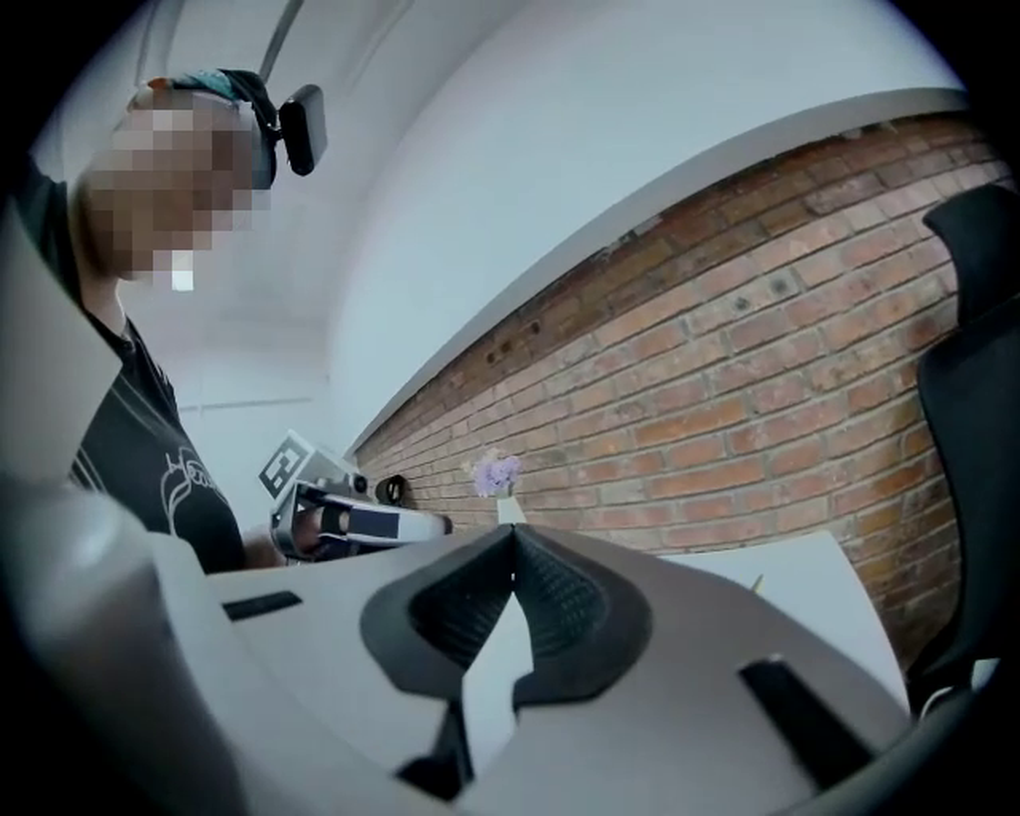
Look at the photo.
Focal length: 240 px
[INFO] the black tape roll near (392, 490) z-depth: 52.9 inches
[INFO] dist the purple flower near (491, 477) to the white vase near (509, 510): 4.3 inches
